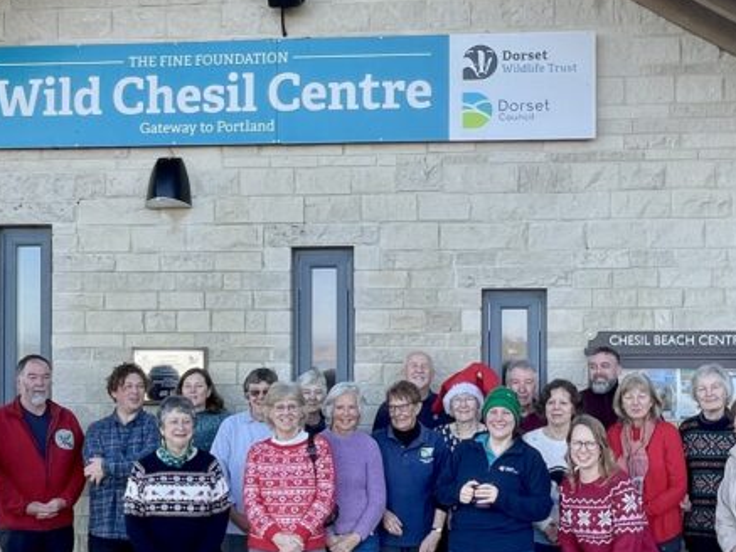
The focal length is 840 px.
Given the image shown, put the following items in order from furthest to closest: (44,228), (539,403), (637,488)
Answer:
1. (44,228)
2. (539,403)
3. (637,488)

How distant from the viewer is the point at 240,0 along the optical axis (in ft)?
19.4

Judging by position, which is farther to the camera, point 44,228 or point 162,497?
point 44,228

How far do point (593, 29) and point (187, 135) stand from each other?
287 centimetres

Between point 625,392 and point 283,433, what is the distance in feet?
6.07

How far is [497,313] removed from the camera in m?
5.71

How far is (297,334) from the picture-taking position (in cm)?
582

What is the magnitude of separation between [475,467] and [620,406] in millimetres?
908

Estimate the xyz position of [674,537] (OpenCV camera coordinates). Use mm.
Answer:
(1678, 1433, 4495)

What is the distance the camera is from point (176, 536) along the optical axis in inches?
170

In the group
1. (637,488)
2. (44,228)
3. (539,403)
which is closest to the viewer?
(637,488)

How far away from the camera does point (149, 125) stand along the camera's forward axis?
5.85 metres

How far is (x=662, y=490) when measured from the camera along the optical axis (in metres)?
4.37

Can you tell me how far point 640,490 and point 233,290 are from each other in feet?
9.70

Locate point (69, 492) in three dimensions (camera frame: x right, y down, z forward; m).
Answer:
(-1.82, 1.33, 5.16)

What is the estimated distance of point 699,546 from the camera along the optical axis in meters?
4.60

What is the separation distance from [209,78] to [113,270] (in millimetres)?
1486

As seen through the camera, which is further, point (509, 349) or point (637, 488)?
point (509, 349)

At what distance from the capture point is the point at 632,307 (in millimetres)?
5563

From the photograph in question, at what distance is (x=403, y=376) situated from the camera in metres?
5.49

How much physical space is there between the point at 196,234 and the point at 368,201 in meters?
1.21

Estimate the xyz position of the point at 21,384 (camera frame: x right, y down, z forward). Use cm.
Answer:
(-209, 66, 510)
